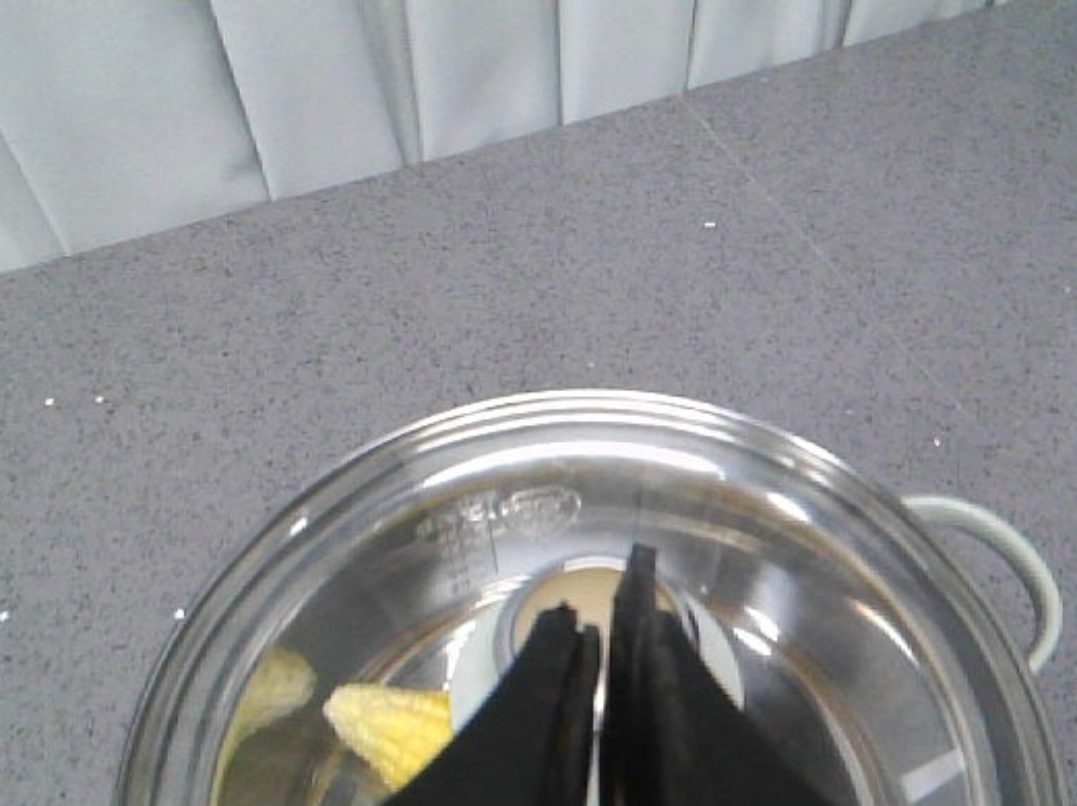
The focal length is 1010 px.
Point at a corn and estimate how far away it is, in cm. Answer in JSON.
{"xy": [397, 728], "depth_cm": 32.7}
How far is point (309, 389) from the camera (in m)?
0.529
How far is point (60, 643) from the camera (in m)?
0.434
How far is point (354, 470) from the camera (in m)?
0.321
